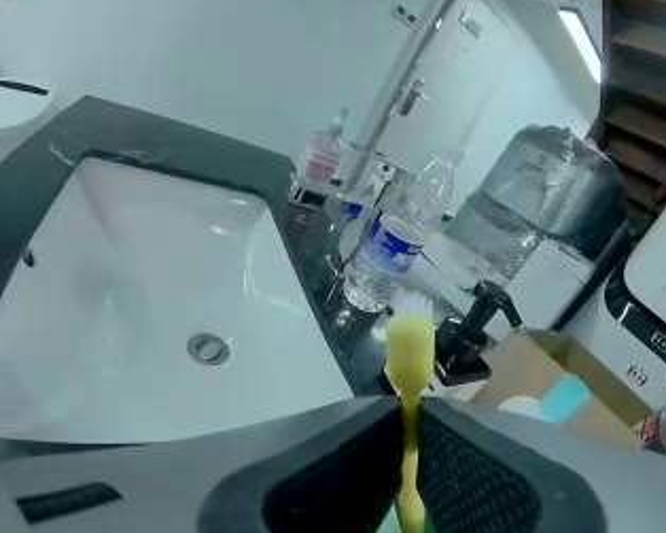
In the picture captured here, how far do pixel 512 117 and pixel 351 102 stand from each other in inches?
69.40

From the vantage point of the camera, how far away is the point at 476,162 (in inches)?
116.31

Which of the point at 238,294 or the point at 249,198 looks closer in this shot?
the point at 238,294

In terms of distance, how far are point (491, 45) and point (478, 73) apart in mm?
276

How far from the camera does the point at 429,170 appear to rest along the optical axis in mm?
324

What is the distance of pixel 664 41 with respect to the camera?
79.3 centimetres

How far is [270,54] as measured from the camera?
1887mm

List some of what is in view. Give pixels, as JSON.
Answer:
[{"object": "toothbrush", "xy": [410, 372]}]

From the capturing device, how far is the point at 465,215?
1.35 metres

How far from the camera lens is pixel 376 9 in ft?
6.08

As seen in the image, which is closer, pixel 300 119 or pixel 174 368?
pixel 174 368

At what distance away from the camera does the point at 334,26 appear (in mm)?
1866

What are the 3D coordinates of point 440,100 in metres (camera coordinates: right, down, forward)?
(0.870, -1.427, 2.423)

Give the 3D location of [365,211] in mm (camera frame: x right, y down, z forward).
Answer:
(40, -70, 399)

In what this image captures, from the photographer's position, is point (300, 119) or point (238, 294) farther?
point (300, 119)

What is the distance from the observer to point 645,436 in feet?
1.29

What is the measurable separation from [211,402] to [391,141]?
8.713 ft

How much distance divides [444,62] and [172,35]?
199.2 cm
